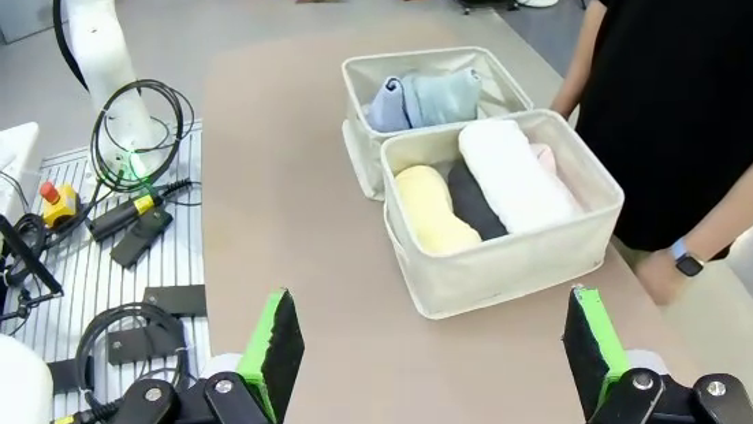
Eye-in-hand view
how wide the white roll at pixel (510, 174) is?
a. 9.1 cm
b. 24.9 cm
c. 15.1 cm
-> a.
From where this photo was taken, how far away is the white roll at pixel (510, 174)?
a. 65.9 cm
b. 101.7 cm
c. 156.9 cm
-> a.
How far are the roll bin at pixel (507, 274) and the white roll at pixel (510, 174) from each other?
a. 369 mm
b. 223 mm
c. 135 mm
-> c.
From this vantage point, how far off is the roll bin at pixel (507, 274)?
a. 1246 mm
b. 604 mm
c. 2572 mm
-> b.
